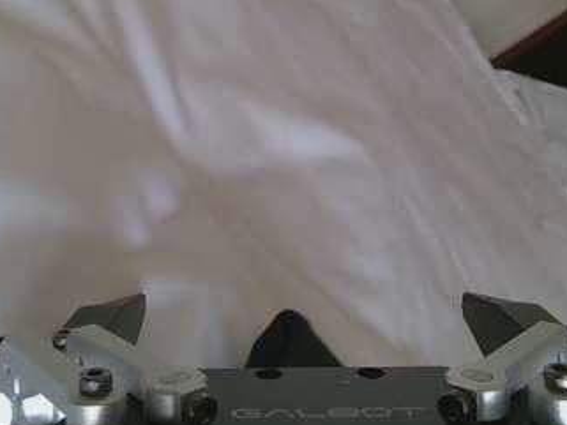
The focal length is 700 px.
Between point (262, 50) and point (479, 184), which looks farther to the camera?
point (479, 184)

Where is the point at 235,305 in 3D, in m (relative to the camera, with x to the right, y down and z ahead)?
(-0.018, 0.034, 0.262)

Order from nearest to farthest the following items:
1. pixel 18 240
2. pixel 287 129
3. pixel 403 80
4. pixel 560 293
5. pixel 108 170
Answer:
pixel 18 240, pixel 108 170, pixel 287 129, pixel 403 80, pixel 560 293

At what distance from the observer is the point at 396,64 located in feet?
2.15

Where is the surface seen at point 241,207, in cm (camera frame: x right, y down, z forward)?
(-1.8, -0.3, 30.4)

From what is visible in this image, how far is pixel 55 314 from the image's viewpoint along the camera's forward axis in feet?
0.63

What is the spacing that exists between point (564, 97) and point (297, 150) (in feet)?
4.80

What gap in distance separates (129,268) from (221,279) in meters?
0.05

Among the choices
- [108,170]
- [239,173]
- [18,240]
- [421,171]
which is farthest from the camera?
[421,171]

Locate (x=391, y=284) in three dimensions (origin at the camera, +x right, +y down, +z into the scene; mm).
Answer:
(57, 38, 374)

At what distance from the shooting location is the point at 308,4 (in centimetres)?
53.3

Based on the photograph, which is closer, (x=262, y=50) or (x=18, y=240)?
(x=18, y=240)

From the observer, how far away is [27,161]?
209 millimetres

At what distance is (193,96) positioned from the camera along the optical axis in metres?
0.32

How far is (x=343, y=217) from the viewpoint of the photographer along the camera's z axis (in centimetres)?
37.1

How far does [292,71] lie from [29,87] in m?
0.21

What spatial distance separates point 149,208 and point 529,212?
671 mm

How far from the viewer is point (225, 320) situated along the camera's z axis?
252 millimetres

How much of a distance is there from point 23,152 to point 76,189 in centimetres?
2.1

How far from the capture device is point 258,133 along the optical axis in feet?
1.15

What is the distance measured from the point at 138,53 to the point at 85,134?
0.07m

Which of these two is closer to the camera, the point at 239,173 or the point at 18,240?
the point at 18,240

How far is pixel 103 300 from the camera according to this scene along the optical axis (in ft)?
0.69
